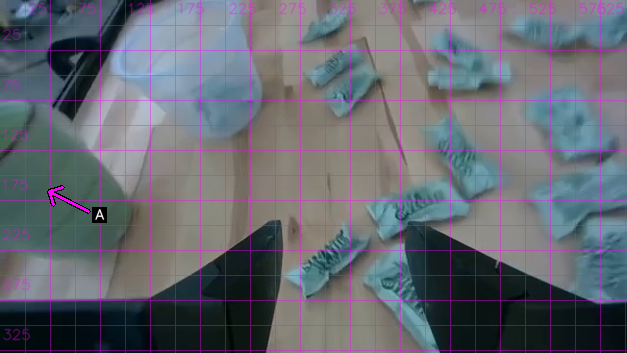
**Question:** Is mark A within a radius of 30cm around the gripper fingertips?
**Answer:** yes

